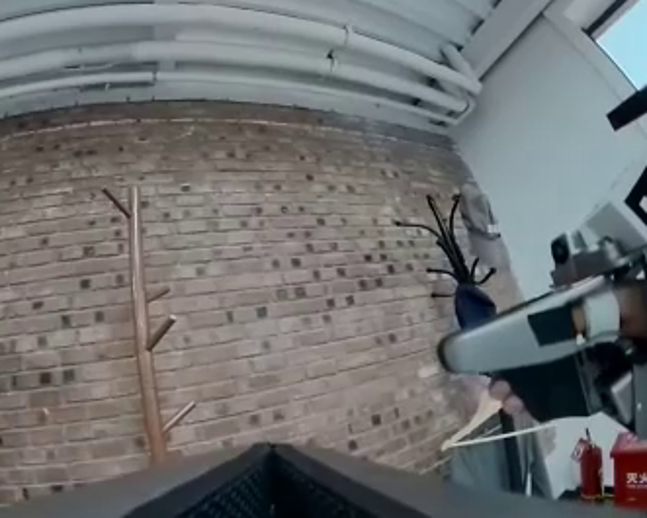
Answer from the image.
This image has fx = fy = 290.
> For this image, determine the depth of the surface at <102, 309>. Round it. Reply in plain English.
Looks like 75 cm.
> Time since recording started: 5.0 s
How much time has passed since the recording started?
5.0 s have passed since the recording started.
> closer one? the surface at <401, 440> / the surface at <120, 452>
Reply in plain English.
The surface at <120, 452> is closer.
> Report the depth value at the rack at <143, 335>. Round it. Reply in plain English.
Close to 50 cm.
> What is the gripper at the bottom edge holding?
Nothing that can be seen.
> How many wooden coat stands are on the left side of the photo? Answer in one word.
One
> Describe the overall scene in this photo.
The view looks up at a brick wall under a pale ceiling with white pipes running along it. A wooden coat stand is on the left, and a black stand with hooks is on the right near a white wall. A grey and black device reaches in from the right, and there are red items in the lower right corner.
